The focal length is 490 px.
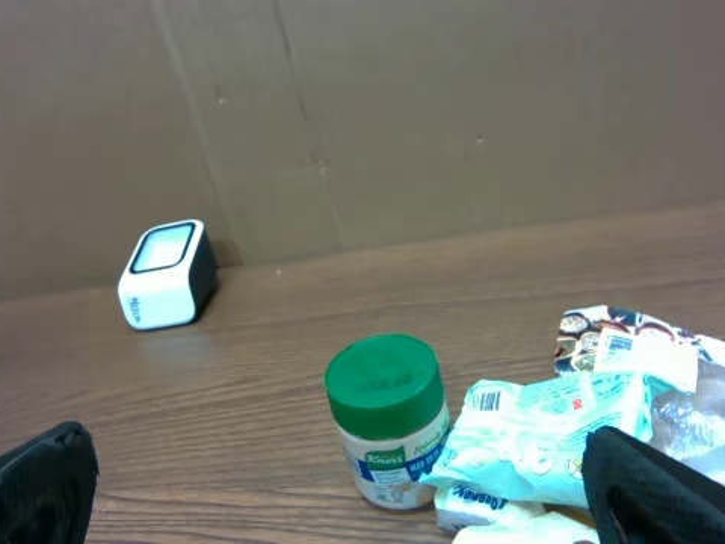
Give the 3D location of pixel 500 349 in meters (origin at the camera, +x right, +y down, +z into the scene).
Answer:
(0.112, 0.063, 0.402)

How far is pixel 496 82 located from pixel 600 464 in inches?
20.31

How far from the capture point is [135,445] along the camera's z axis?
39.3cm

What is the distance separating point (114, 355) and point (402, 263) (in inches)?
13.49

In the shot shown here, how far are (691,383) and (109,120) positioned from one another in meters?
0.68

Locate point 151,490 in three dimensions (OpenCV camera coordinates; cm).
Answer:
(-15.1, 15.6, 34.5)

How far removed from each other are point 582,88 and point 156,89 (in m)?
0.50

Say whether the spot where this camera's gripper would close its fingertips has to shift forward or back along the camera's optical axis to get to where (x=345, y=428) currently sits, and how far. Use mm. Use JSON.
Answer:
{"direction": "forward", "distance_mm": 174}

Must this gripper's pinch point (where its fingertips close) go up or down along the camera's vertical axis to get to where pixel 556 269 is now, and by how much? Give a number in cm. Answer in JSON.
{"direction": "up", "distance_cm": 3.7}

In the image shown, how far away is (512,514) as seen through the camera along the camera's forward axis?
0.24 m

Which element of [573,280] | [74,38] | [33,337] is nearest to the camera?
[573,280]

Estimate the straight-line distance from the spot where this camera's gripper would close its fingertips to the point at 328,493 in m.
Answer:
0.24

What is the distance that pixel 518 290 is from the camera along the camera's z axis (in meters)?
0.47

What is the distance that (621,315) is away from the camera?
309mm

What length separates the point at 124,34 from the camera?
57.4cm

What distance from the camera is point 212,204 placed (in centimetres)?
66.3

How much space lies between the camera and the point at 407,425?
0.26 meters

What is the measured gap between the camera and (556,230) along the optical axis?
1.882ft

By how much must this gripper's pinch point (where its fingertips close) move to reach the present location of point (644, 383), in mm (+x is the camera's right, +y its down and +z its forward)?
(132, 17, 133)

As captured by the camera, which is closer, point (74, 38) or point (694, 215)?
point (694, 215)

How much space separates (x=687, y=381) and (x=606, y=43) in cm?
38.8

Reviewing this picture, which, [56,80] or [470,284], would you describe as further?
[56,80]

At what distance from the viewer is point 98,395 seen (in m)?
0.47

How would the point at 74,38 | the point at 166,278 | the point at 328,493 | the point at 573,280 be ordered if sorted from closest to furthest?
the point at 328,493 → the point at 573,280 → the point at 166,278 → the point at 74,38

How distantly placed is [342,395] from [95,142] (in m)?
0.57

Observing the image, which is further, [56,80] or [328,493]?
[56,80]

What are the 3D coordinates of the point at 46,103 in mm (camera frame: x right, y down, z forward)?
(-421, -224, 636)
